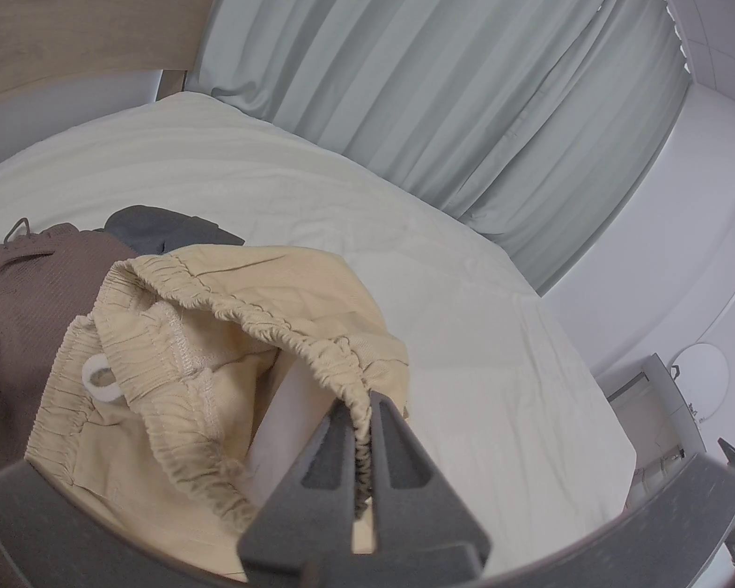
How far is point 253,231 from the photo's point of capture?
327mm

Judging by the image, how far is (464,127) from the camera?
3.133 feet

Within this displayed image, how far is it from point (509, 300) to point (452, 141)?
798mm

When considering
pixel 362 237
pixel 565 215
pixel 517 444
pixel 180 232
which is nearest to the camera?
pixel 180 232

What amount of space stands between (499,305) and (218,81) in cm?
125.8

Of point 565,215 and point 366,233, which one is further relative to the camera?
point 565,215

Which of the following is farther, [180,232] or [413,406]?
[413,406]

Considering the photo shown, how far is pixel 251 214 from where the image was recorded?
0.350 meters

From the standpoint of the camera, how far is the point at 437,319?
44.0cm

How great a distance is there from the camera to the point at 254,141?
1.851 ft

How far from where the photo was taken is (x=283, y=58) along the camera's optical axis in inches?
25.16

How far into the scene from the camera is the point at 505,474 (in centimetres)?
27.3

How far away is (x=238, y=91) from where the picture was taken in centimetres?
67.2

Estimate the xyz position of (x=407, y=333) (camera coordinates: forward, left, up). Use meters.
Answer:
(0.366, -0.060, -0.060)

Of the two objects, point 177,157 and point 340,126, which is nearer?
point 177,157

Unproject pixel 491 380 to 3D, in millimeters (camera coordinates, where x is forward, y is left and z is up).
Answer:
(399, -220, -157)

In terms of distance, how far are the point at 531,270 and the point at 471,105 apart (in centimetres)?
134.3

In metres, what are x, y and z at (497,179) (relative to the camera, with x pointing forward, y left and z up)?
(1.199, -0.754, 0.641)

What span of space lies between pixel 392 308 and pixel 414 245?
299mm

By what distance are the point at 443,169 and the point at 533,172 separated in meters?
0.555

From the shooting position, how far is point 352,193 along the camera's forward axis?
2.199ft

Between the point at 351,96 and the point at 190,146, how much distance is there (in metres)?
0.711

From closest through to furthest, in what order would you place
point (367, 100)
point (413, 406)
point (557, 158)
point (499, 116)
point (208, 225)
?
point (208, 225)
point (413, 406)
point (367, 100)
point (499, 116)
point (557, 158)
